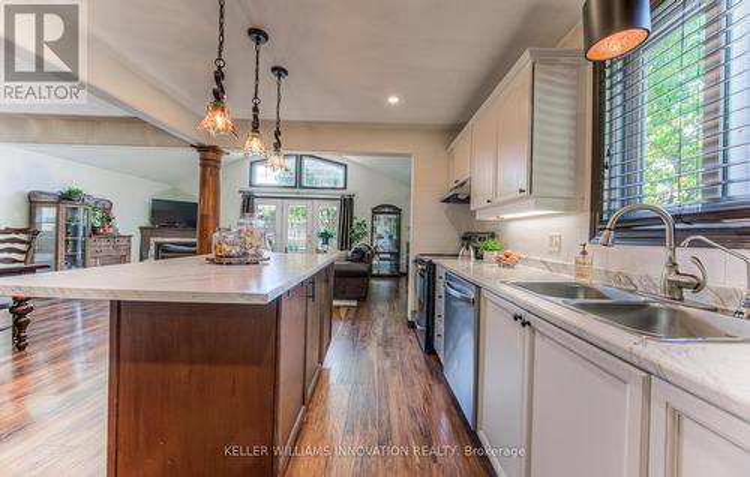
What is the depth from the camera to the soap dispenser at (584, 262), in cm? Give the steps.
Edges: (583, 242), (583, 282)
Actual size across the view ~ 21.0 cm
Size in pixels = 282 - 242 = 40 px
Focal length ~ 330 px
Distance = focal length * actual size / size in pixels = 330 * 21.0 / 40 = 173.2 cm
